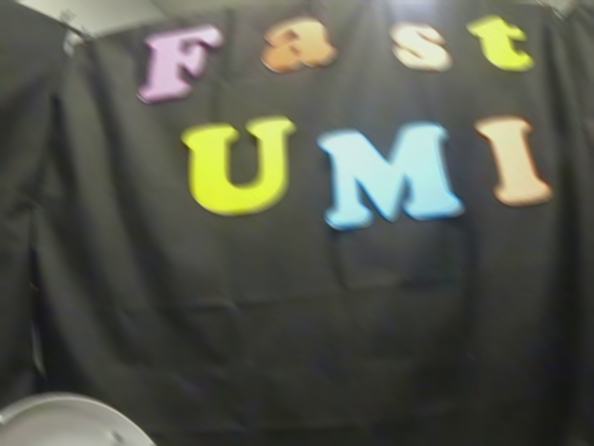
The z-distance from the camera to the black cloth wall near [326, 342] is 1.032 metres.
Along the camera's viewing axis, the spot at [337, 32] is 1.374 metres out.
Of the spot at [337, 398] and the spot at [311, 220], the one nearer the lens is the spot at [337, 398].
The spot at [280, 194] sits 1.187 metres from the camera.
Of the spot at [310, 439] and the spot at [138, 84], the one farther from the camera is the spot at [138, 84].
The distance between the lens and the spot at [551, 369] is 0.928 metres.
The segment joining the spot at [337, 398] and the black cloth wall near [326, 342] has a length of 0.163 metres.
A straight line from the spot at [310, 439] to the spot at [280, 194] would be 0.740 metres long.
